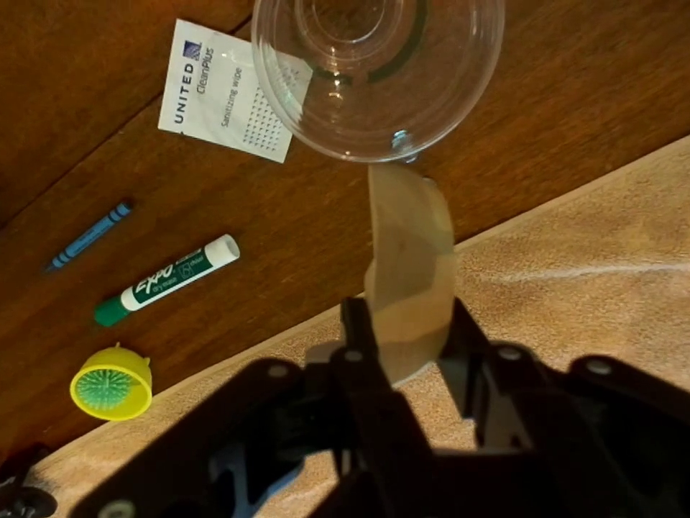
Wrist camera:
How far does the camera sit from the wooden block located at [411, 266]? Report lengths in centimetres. 15.7 centimetres
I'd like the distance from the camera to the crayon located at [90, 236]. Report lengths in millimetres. 347 millimetres
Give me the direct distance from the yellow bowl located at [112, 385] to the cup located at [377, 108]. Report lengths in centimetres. 28.0 centimetres
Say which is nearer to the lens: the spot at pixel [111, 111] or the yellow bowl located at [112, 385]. The spot at pixel [111, 111]
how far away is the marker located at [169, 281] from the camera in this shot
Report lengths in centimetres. 36.1 centimetres
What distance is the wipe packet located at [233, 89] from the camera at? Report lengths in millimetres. 308 millimetres
